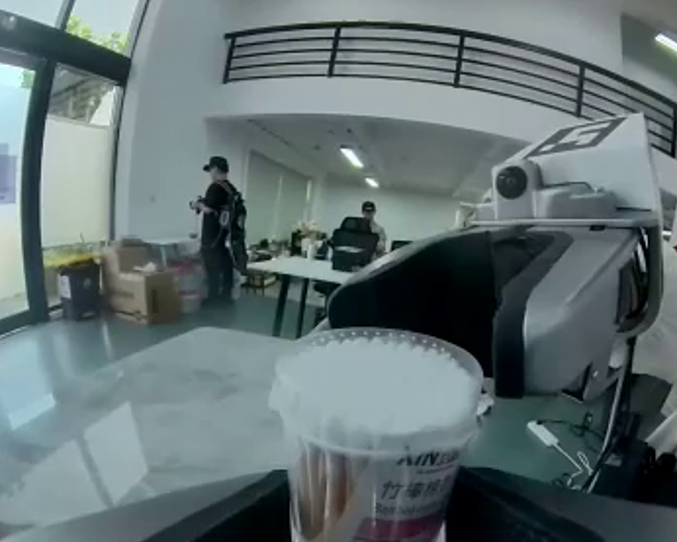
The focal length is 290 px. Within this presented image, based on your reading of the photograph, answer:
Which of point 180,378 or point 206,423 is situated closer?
point 206,423

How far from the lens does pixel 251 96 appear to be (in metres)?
3.62

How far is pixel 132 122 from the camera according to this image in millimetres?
2804

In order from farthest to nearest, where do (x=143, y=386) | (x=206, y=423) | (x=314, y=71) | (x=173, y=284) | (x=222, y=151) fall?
(x=222, y=151), (x=314, y=71), (x=173, y=284), (x=143, y=386), (x=206, y=423)

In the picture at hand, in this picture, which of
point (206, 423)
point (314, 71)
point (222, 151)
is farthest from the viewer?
point (222, 151)

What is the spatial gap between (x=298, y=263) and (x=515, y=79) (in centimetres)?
335.0

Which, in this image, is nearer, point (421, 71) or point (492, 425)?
point (492, 425)

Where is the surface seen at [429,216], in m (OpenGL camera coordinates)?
(1.989, 1.254, -6.436)

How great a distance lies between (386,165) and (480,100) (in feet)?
10.05

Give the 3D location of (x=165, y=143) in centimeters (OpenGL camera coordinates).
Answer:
(-203.6, 155.4, -325.8)

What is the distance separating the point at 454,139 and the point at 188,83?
3.59 meters

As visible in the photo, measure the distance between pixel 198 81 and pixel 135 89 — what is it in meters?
0.94

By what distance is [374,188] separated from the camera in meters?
6.71

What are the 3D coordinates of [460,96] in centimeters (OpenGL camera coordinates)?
(133.1, 203.6, -307.4)

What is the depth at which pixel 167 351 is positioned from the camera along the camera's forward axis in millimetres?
623

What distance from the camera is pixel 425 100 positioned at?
3.16 m

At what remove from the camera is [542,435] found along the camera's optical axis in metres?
1.37

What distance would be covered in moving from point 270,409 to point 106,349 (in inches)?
91.33

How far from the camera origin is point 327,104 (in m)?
3.41

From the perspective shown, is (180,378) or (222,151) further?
(222,151)

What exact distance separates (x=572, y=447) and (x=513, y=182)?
2.04 metres

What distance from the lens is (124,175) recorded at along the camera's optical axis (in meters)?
2.90

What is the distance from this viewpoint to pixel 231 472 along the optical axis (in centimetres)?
31.5
